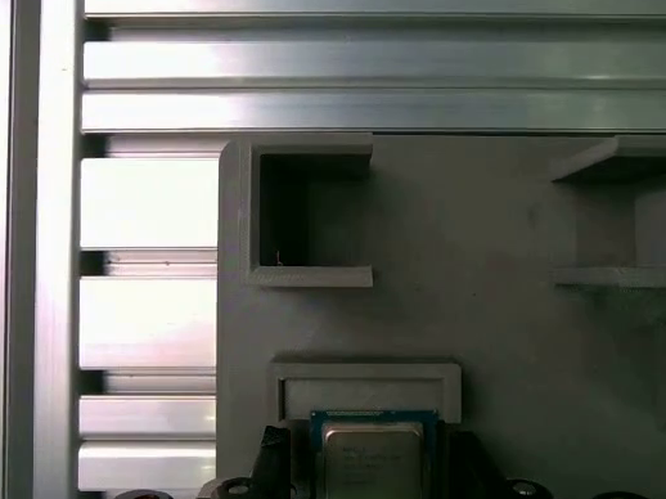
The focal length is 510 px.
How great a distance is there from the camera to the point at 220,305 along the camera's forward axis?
0.164 metres

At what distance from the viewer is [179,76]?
0.173 metres

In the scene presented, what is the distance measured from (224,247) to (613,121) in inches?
5.43

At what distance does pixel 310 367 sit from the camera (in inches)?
6.02

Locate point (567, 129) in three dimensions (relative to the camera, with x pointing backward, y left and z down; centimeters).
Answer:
(-17.0, -8.0, -4.1)

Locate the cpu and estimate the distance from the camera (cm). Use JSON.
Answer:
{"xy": [370, 479], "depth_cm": 14.8}

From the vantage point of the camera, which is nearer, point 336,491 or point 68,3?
point 336,491

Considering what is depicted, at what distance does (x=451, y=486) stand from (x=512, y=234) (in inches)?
3.08

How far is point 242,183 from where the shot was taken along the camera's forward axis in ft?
0.415

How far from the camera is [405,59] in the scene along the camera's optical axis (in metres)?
0.173

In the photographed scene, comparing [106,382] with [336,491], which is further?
[106,382]

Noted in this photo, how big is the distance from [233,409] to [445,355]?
2.74 inches

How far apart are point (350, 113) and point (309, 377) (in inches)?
3.43

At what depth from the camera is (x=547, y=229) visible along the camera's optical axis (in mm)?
163

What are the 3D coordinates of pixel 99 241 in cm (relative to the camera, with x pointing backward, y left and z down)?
(-17.2, 7.8, -0.3)

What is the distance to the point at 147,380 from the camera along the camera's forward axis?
0.173 meters

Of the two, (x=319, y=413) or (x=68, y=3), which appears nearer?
(x=319, y=413)

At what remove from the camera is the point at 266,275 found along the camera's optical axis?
125mm
